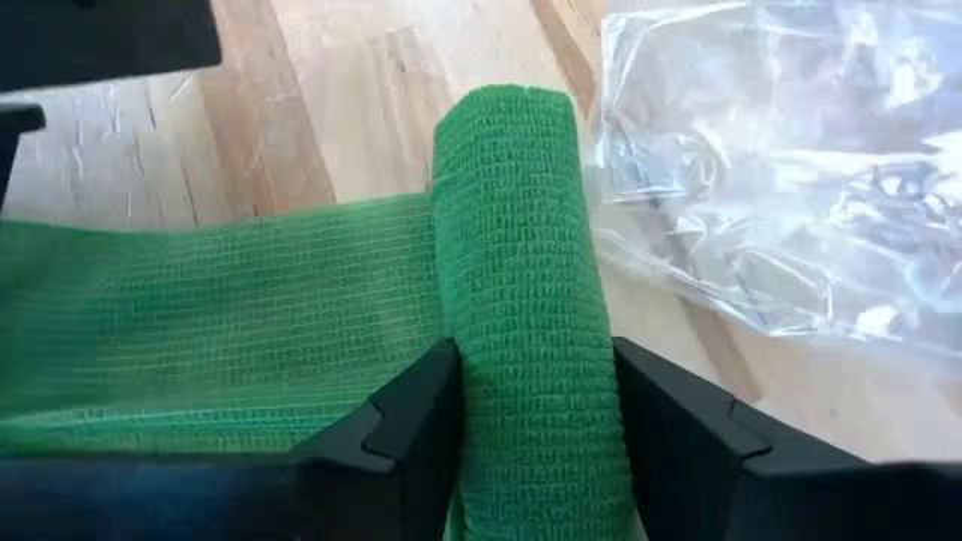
Move the end effector until it points at the green roll seen at (199, 340) — how far in each direction, sideways and vertical? Left 7.6 cm and up 0.3 cm
